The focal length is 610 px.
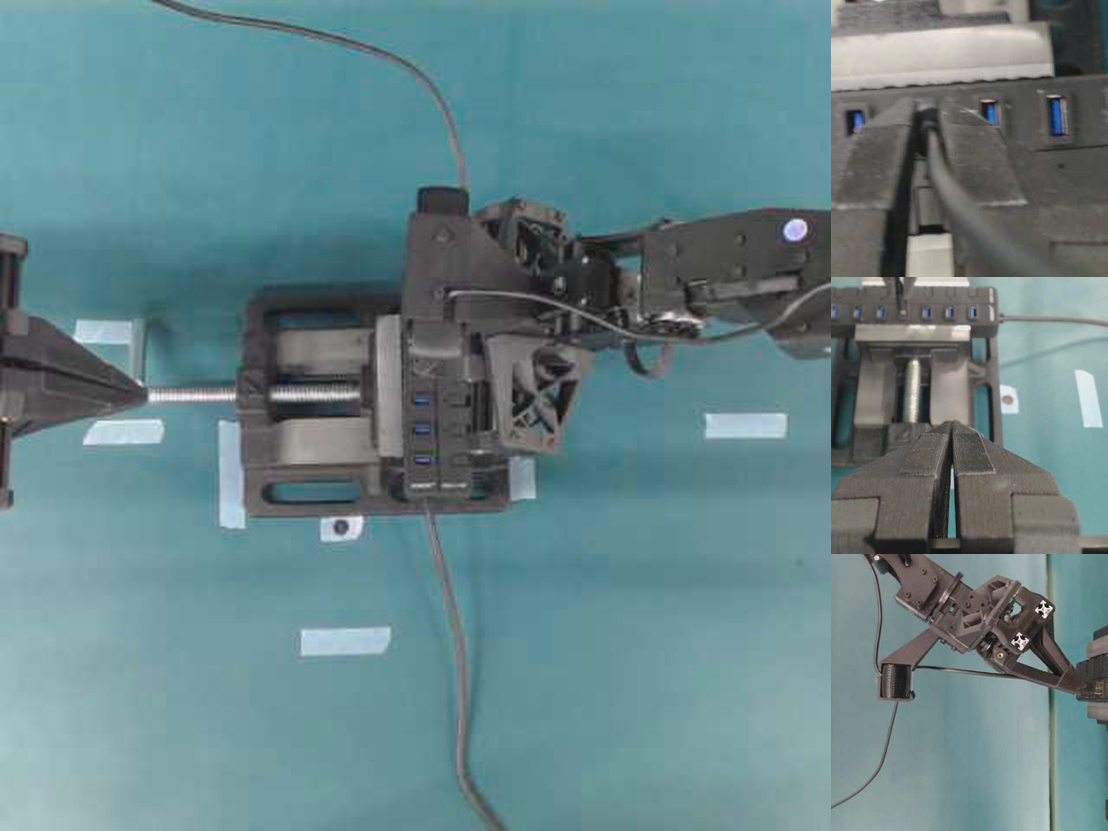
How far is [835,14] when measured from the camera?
201mm

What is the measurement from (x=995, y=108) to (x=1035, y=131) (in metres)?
0.015

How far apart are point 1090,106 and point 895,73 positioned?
0.201 feet

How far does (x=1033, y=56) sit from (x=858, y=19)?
0.184 feet

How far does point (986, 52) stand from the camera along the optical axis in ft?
0.628

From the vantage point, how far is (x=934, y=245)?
7.62 inches

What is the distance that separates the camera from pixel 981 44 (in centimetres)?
19.2

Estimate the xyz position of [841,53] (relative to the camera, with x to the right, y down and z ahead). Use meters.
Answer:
(-0.039, -0.026, 0.187)

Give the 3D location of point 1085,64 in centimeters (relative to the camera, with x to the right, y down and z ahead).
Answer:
(4.4, -2.8, 23.2)

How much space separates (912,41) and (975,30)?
20 mm

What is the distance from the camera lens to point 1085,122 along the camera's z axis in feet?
0.632

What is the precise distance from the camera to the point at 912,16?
0.191 meters

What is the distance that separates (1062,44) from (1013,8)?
2.7 cm

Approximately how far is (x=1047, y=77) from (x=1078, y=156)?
2.7cm

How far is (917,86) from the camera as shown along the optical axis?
0.192m

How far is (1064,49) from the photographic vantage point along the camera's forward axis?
0.231 m

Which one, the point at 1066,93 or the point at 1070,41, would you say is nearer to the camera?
the point at 1066,93

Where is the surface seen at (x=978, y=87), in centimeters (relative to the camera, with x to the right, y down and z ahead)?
(0.3, -1.6, 18.9)

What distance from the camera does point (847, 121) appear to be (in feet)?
0.614

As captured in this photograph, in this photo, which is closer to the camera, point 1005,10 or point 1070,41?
point 1005,10
